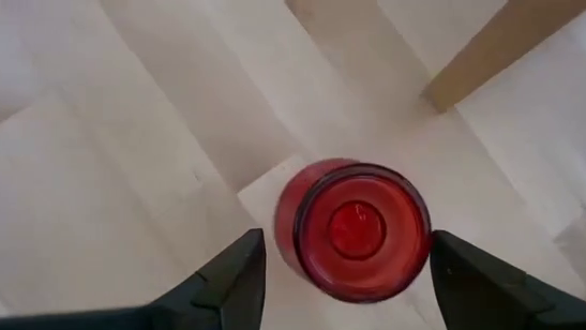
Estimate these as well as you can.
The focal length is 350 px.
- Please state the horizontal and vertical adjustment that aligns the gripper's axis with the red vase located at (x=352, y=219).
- Move 0.2 cm to the left and 1.1 cm up to align with the red vase located at (x=352, y=219).
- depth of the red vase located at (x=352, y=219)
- That's 10.7 cm.
